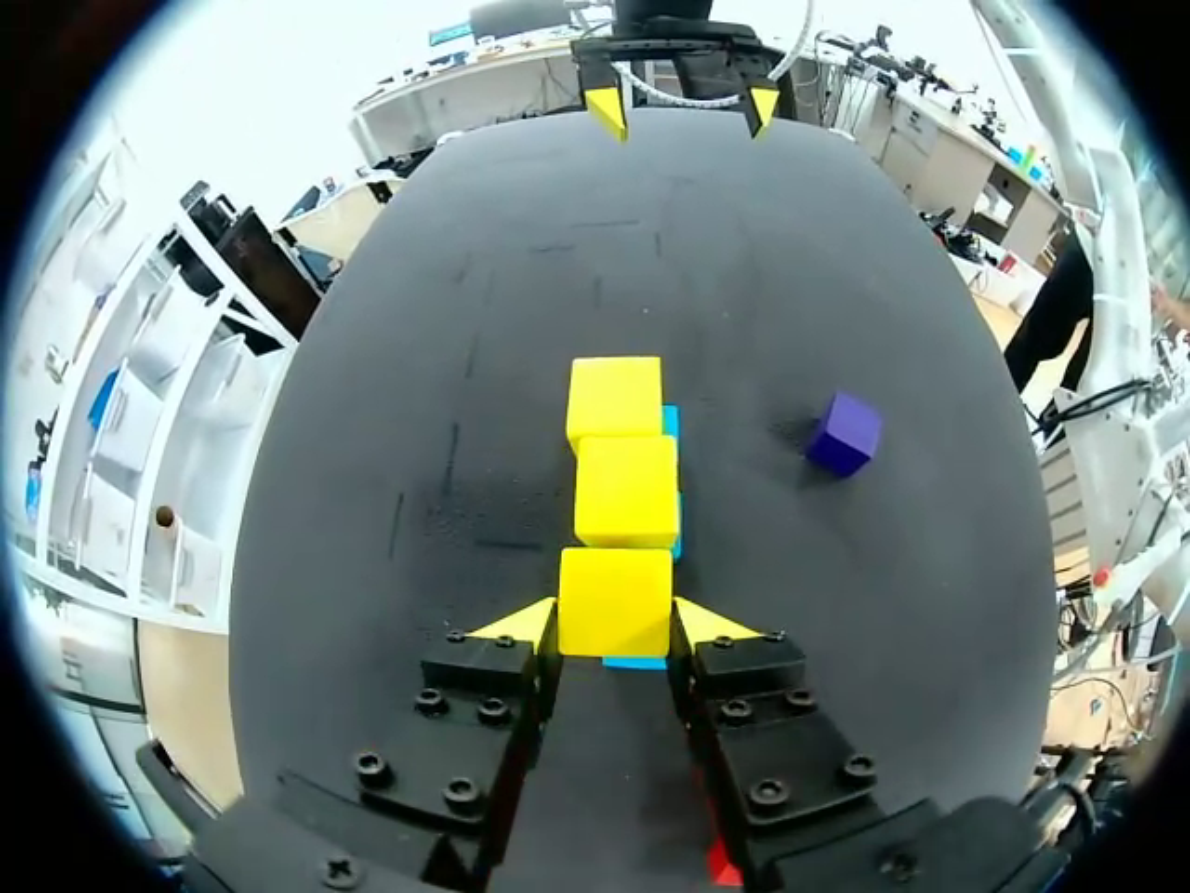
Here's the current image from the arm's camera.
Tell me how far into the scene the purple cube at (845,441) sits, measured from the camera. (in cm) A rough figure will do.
About 18 centimeters from the camera.

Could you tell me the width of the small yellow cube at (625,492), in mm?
Around 29 millimeters across.

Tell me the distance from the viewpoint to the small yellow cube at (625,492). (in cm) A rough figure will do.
11 centimeters, roughly.

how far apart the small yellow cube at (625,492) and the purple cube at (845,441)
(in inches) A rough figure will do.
They're about 5 inches apart.

